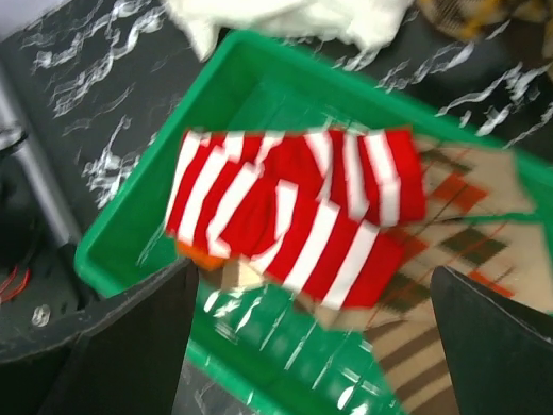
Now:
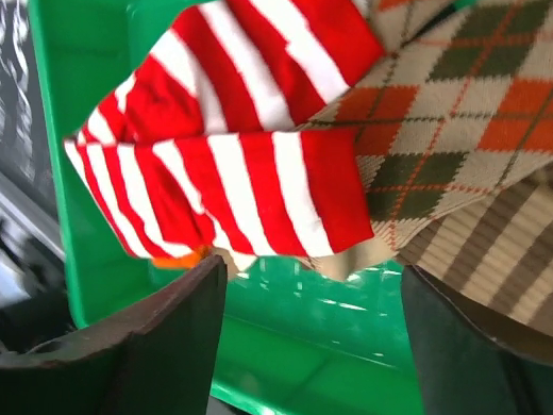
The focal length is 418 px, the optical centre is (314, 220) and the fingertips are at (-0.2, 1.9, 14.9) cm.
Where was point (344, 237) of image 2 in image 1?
[357, 301]
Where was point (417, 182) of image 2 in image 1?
[404, 294]
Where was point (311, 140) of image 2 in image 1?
[381, 240]
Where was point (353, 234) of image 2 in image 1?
[362, 302]
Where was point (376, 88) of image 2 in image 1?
[409, 235]
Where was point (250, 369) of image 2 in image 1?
[227, 356]
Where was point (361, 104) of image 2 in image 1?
[398, 237]
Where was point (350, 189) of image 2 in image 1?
[381, 277]
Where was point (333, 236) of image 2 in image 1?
[351, 297]
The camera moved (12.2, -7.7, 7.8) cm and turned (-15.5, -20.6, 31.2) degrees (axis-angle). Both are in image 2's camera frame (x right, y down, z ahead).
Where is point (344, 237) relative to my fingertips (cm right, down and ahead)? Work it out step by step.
Match in image 1: (357, 301)
Lens distortion: small
Corrected for the turn = (357, 301) rotated by (15.5, 20.6, -31.2) degrees = (524, 112)
Shift in x = 524 - 344 = 180 px
Pixels from centre = 524 - 314 = 210 px
Depth = (focal length * move right - pixels from centre * move ahead) / shift = (418 * 12.2 - 210 * 7.8) / 180 = (5099.6 - 1638) / 180 = 3461.6 / 180 = 19.2 cm
Right of the camera = (x - centre x) * depth / focal length = (344 - 314) * 19.2 / 418 = 1.4 cm
Down from the camera = (y - centre y) * depth / focal length = (237 - 220) * 19.2 / 418 = 0.8 cm
From the fingertips = (right, down, depth) - fingertips = (1.4, 0.8, 19.2) - (-0.2, 1.9, 14.9) = (1.6, -1.1, 4.3) cm
Between the fingers? no
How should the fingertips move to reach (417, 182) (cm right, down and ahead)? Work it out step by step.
Match in image 1: (404, 294)
Lens distortion: small
Corrected for the turn = (404, 294) rotated by (15.5, 20.6, -31.2) degrees = (575, 74)
Shift in x = 575 - 417 = 158 px
Pixels from centre = 575 - 314 = 261 px
Depth = (focal length * move right - pixels from centre * move ahead) / shift = (418 * 12.2 - 261 * 7.8) / 158 = (5099.6 - 2035.8) / 158 = 3063.8 / 158 = 19.4 cm
Right of the camera = (x - centre x) * depth / focal length = (417 - 314) * 19.4 / 418 = 4.8 cm
Down from the camera = (y - centre y) * depth / focal length = (182 - 220) * 19.4 / 418 = -1.8 cm
From the fingertips = (right, down, depth) - fingertips = (4.8, -1.8, 19.4) - (-0.2, 1.9, 14.9) = (5.0, -3.7, 4.5) cm
Between the fingers? no
